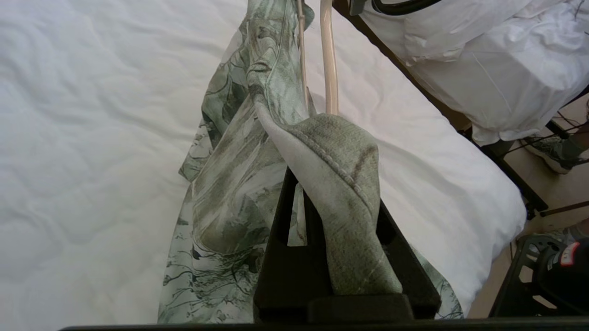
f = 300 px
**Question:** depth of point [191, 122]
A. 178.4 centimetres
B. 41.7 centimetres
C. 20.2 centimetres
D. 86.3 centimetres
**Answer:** B

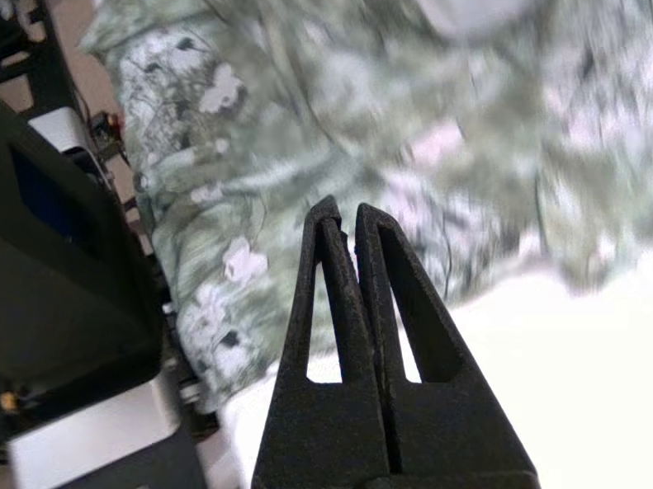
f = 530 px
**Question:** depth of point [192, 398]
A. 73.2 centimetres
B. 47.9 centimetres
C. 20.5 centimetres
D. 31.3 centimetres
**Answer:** B

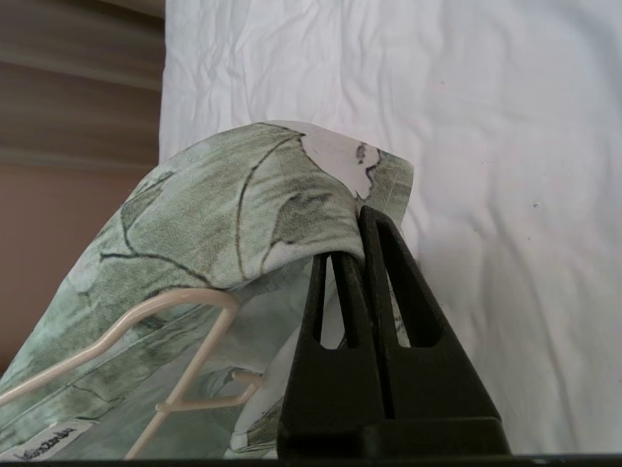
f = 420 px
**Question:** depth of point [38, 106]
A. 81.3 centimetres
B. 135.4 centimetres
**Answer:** B

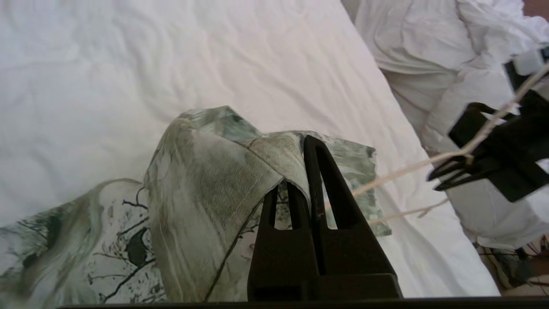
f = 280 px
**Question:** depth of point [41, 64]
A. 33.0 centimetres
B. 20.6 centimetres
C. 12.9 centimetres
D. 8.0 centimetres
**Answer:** A

